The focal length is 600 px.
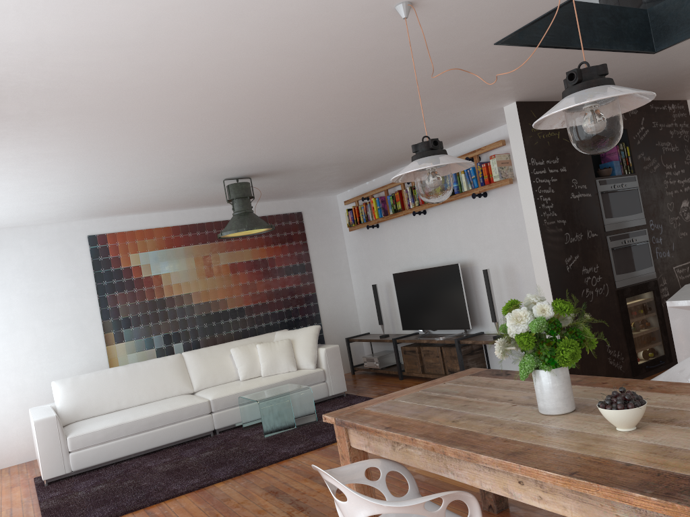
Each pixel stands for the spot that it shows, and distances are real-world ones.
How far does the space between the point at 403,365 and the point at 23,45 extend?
19.6ft

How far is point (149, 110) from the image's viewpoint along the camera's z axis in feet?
11.4

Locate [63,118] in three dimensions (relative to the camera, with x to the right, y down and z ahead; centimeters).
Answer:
(-158, -79, 335)

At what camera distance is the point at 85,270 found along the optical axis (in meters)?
6.82

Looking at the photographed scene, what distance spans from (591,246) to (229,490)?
139 inches

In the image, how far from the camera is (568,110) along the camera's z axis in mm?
1910

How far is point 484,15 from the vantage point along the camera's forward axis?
2.95 m

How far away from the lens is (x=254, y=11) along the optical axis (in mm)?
2476

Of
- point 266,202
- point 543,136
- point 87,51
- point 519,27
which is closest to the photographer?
point 87,51

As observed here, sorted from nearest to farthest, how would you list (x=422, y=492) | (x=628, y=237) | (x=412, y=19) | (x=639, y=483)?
(x=639, y=483) < (x=412, y=19) < (x=422, y=492) < (x=628, y=237)

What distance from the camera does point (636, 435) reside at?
1.80 metres

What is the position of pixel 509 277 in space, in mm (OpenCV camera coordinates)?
(1627, 184, 5926)

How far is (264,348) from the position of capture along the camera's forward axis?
6.64 metres

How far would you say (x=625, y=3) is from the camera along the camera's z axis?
3955mm

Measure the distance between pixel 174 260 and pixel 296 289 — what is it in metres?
1.66

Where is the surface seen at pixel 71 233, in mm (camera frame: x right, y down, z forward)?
(-3110, -287, 6785)

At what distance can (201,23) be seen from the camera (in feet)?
8.21

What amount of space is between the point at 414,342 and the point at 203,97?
480 cm

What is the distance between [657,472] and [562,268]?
11.7 feet

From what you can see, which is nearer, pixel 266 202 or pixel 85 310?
pixel 85 310

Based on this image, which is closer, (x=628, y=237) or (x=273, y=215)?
(x=628, y=237)

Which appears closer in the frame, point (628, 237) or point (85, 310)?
point (628, 237)

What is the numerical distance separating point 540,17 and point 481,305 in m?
3.70
